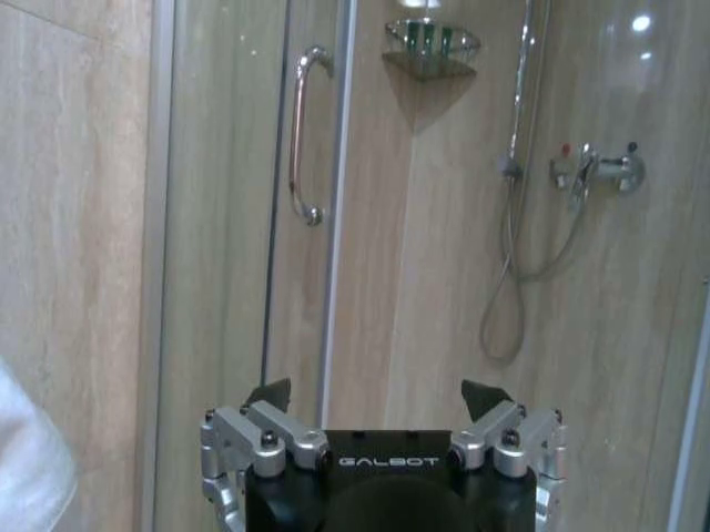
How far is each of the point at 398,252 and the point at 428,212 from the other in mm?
144

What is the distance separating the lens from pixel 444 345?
113.4 cm

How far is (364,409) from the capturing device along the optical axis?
121.0cm

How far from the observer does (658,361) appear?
2.605 ft

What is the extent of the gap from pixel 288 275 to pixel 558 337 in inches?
31.09

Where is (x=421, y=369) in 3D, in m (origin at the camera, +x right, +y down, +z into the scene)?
(0.209, 0.235, 1.185)

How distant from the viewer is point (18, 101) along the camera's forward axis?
531 millimetres

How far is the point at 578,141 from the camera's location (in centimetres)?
89.8

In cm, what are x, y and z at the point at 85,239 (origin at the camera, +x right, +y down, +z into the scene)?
(-46.3, -4.4, 60.8)

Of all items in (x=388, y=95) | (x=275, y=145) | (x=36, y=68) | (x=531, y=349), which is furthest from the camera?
(x=388, y=95)

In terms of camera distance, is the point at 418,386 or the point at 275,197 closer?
the point at 275,197

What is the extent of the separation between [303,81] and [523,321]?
0.82 metres

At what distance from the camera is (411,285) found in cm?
121.5

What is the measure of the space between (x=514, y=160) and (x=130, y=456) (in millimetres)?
1011

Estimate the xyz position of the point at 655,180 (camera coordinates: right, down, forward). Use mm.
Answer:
(670, -160, 802)

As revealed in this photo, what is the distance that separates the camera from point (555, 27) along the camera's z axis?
929 mm

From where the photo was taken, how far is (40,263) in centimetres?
57.0

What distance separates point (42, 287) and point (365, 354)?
824 millimetres

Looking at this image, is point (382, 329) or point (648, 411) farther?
point (382, 329)

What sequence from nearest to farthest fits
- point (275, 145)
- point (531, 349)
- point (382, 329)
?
point (275, 145)
point (531, 349)
point (382, 329)

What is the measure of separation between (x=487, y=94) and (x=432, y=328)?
55.7cm

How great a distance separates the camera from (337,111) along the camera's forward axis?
40.5 centimetres

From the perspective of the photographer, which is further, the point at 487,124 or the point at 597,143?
the point at 487,124
